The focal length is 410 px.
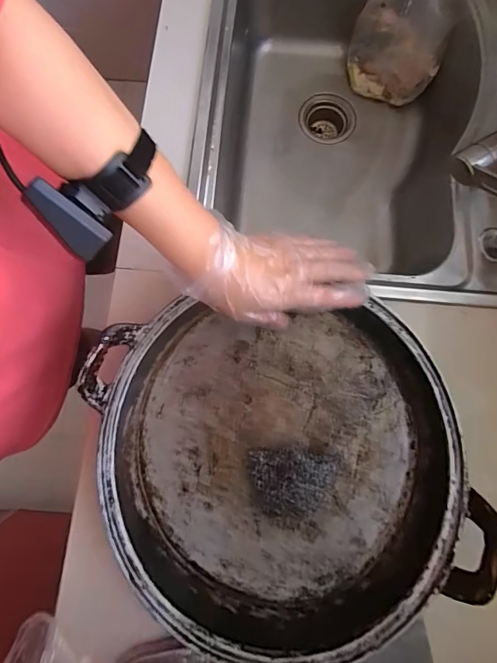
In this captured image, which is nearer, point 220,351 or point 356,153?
point 220,351

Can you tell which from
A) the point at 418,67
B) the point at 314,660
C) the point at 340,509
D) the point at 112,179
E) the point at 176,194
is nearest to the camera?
the point at 112,179

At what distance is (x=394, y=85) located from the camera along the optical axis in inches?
26.02

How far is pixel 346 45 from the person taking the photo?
676 millimetres

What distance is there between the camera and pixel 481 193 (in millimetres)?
504

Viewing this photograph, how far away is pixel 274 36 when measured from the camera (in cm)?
67.9

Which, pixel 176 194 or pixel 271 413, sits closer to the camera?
pixel 176 194

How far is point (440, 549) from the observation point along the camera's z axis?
440 millimetres

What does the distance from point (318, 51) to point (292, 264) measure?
583 millimetres

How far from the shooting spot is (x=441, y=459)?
0.460 metres

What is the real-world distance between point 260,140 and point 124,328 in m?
0.483

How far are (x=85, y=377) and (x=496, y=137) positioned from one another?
0.513 meters

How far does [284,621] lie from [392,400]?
0.227 m

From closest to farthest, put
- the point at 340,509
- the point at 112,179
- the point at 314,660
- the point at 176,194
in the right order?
the point at 112,179, the point at 176,194, the point at 314,660, the point at 340,509

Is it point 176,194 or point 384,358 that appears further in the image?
point 384,358

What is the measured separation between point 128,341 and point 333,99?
0.607 meters

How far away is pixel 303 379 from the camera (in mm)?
492

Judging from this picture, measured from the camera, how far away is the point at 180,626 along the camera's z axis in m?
0.440

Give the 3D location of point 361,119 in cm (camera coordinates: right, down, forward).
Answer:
(23.7, -44.9, 78.2)

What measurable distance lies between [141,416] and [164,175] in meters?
0.282

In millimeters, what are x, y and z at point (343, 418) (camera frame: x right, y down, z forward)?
(103, 81, 491)

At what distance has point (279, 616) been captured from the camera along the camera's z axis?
0.478 m

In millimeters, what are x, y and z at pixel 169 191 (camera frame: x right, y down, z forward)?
(-64, -116, 314)
